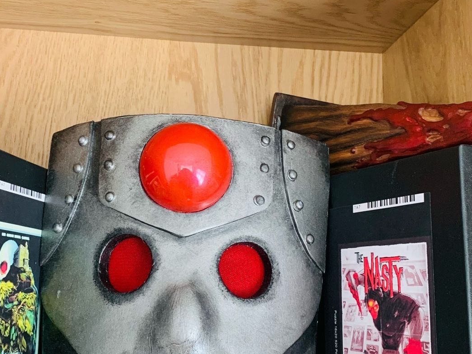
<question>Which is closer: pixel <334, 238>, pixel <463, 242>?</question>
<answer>Pixel <463, 242>.</answer>
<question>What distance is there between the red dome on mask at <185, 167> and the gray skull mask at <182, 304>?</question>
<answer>3.4 in.</answer>
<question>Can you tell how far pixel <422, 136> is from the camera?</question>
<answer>26.4 in.</answer>
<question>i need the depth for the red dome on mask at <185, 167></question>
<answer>24.8 in.</answer>
